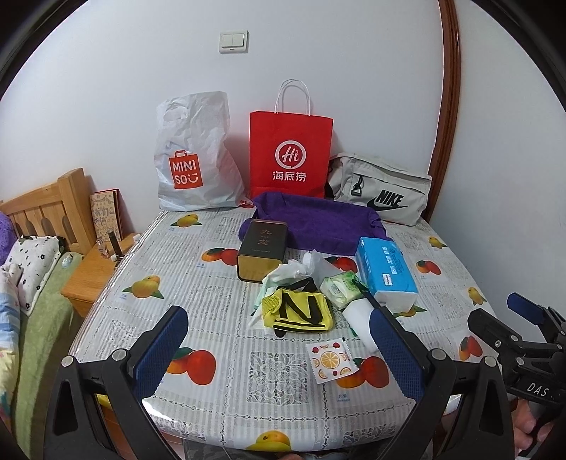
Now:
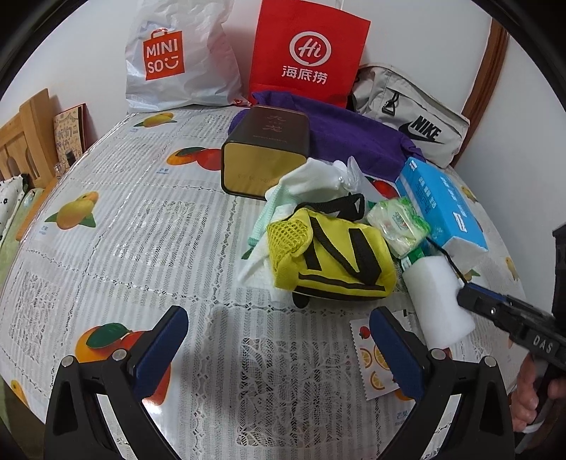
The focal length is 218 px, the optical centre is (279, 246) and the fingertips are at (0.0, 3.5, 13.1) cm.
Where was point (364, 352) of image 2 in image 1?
[314, 359]
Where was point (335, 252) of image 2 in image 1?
[297, 309]
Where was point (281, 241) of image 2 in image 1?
[266, 306]
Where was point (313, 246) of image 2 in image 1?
[285, 307]
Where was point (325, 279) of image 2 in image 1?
[289, 322]
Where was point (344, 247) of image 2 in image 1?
[303, 306]
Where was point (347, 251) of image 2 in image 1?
[304, 308]
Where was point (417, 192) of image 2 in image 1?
[363, 262]
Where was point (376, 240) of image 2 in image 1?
[321, 301]
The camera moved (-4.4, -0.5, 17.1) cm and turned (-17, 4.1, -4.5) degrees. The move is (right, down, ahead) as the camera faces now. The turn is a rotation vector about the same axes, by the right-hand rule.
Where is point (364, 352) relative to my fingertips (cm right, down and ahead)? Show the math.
In image 1: (314, 359)
Lens distortion: too large to triangulate
Depth by eye ≈ 14.1 cm
Right of the camera ≈ 6.4 cm
Down from the camera ≈ 8.0 cm
Offset = (right, down, depth) - fingertips = (6.4, 8.0, 14.1) - (0.0, 3.5, 13.1) = (6.4, 4.5, 1.0) cm
Between the fingers? no
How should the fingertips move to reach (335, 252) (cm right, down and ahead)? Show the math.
In image 1: (297, 309)
Lens distortion: small
Corrected for the turn = (297, 309) rotated by (17, -4.1, 4.5) degrees = (279, 243)
Disparity in x = 279 - 335 = -56 px
Pixels from centre = 279 - 279 = 0 px
Depth = (focal length · move right - pixels from centre · move ahead) / disparity = (218 · (-4.4) - 0 · 17.1) / (-56) = (-959.2 - 0) / (-56) = -959.2 / (-56) = 17.1 cm
Right of the camera = (x - centre x) · depth / focal length = (335 - 279) · 17.1 / 218 = 4.4 cm
Down from the camera = (y - centre y) · depth / focal length = (252 - 246) · 17.1 / 218 = 0.5 cm
Offset = (right, down, depth) - fingertips = (4.4, 0.5, 17.1) - (0.0, 3.5, 13.1) = (4.4, -3.0, 4.0) cm
Between the fingers? no
